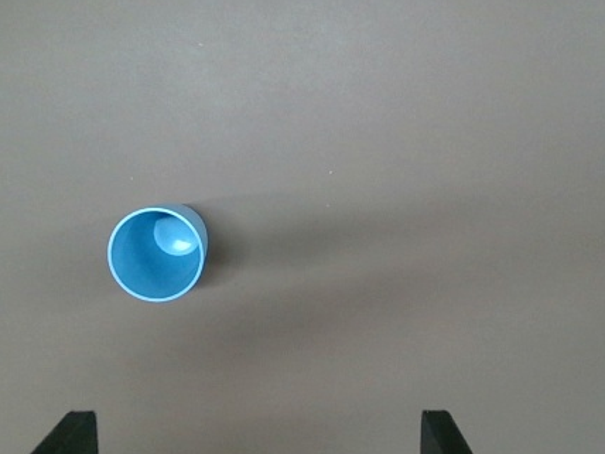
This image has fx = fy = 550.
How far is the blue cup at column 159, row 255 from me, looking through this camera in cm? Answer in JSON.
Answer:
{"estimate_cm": 52.9}
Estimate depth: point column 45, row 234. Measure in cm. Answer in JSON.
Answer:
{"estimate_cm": 53.9}
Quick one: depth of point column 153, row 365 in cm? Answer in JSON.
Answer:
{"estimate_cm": 57.5}
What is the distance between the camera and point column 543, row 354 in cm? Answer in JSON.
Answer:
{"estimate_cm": 59.5}
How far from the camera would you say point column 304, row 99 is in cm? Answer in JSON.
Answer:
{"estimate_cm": 52.6}
